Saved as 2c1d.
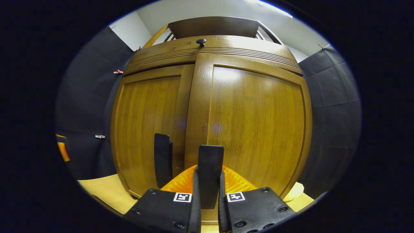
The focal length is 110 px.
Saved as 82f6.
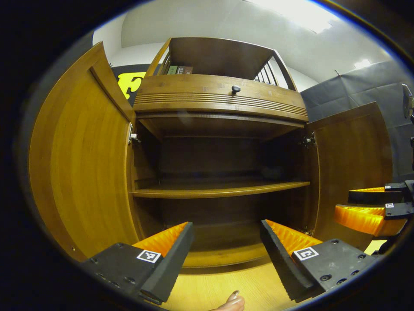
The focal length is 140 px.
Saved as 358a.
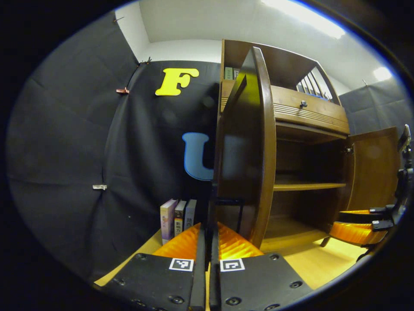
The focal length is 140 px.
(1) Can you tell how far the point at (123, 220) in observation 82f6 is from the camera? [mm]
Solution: Around 217 mm.
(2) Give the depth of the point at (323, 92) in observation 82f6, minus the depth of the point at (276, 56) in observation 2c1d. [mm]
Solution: 588 mm.
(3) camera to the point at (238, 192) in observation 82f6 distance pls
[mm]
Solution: Around 338 mm.
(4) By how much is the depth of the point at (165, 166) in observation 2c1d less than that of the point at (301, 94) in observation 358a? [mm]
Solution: 225 mm.
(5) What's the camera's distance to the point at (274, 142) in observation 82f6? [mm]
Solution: Around 615 mm.
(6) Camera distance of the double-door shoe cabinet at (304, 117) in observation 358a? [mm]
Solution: Around 371 mm.
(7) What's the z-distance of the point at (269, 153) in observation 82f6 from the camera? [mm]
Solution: Around 666 mm.
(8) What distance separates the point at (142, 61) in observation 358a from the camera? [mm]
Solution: Around 855 mm.
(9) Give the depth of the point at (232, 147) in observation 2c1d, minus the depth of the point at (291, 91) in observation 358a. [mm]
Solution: -228 mm.
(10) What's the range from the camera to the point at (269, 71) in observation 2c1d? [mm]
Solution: Around 158 mm.
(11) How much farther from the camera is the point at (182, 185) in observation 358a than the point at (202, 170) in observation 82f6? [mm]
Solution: 117 mm.
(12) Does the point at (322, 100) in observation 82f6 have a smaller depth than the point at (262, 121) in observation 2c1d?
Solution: No.
